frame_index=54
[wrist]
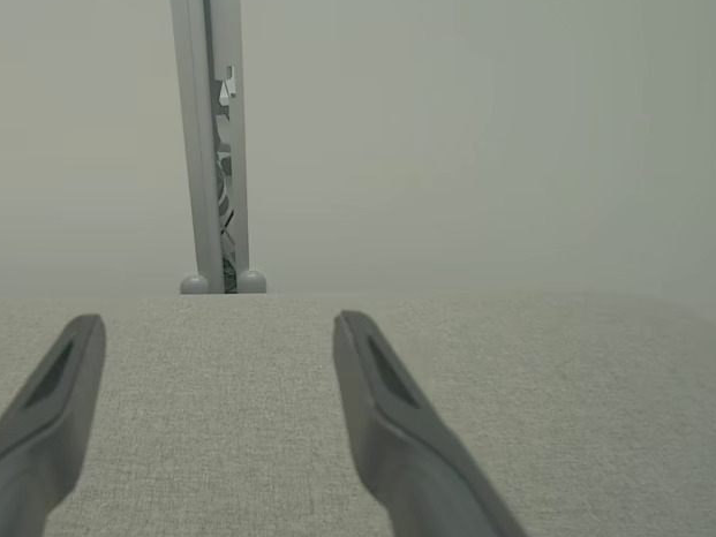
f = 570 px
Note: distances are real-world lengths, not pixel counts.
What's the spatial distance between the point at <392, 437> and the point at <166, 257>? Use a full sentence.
The 3D distance between the point at <392, 437> and the point at <166, 257> comes to 690 millimeters.
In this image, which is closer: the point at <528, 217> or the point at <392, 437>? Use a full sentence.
Of the point at <528, 217> and the point at <392, 437>, the lower depth value goes to the point at <392, 437>.
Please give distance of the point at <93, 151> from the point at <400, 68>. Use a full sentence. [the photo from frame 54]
The vector from the point at <93, 151> to the point at <400, 68> has a length of 371 millimeters.
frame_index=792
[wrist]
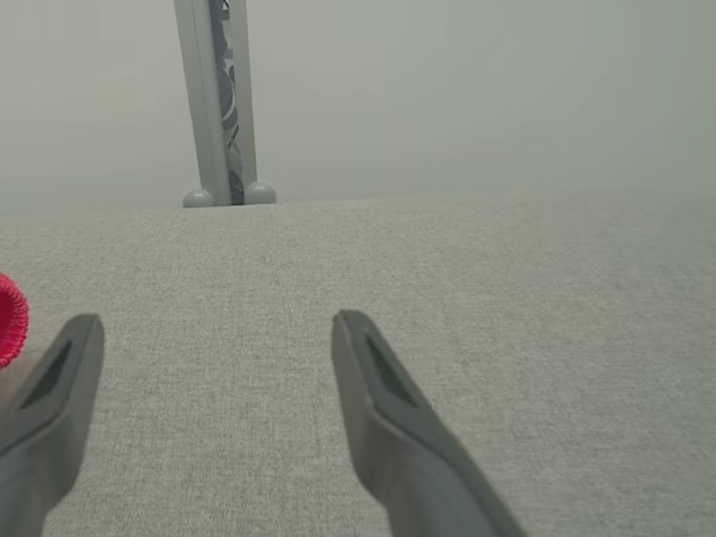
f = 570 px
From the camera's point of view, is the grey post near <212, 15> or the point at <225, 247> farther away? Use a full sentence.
Of the point at <225, 247> and the grey post near <212, 15>, the one sitting further away is the grey post near <212, 15>.
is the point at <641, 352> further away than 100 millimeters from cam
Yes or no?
yes
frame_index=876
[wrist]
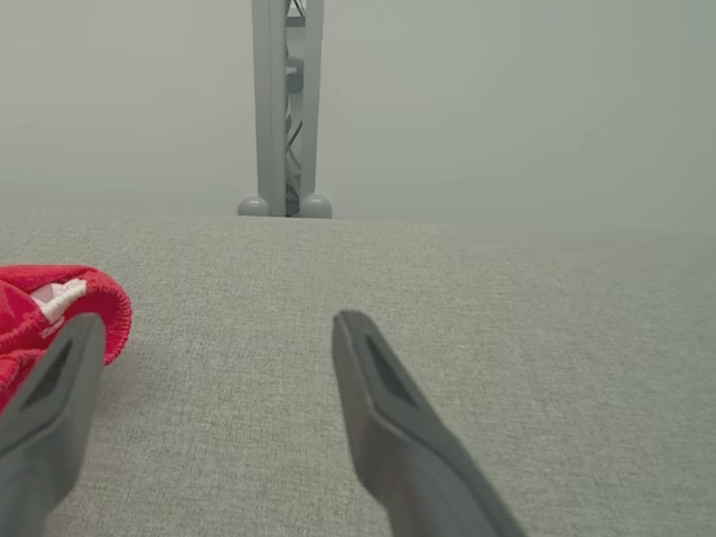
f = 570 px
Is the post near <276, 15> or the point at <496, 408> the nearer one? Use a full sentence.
Between the post near <276, 15> and the point at <496, 408>, the one more in the foreground is the point at <496, 408>.
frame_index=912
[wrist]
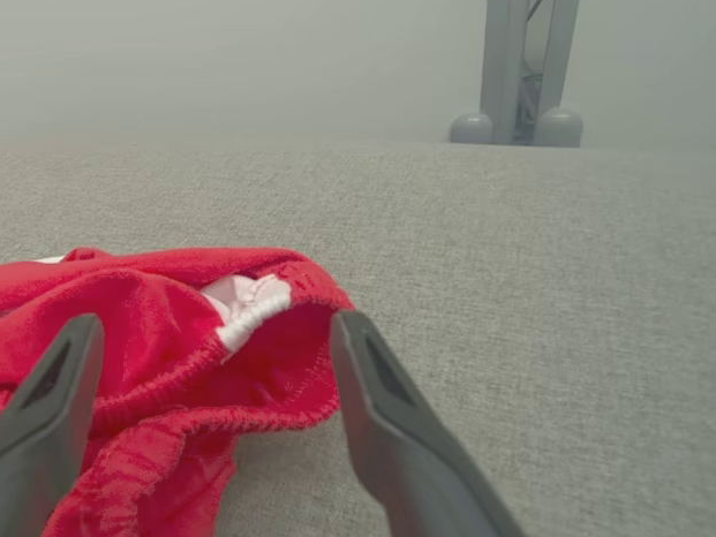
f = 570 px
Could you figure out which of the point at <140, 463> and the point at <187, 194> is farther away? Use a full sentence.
Comparing the point at <187, 194> and the point at <140, 463>, the more distant object is the point at <187, 194>.
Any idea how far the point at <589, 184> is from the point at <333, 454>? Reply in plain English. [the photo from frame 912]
Straight-line distance, the point at <589, 184> to the point at <333, 454>: 188 millimeters.
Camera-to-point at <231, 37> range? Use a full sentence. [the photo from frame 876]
Along the camera's viewing axis, the point at <231, 37> is 605 millimeters out.
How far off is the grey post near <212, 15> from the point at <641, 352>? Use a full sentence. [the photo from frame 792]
The distance separating the point at <641, 352> and the grey post near <212, 15> is roughly 515 millimeters.
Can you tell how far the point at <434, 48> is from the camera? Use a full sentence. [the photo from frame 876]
The camera's distance to the point at <434, 48> comes out to 630 millimeters.
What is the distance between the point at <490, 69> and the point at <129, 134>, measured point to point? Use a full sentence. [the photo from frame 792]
Between the point at <490, 69> and the point at <129, 134>, the distance is 405 millimeters.
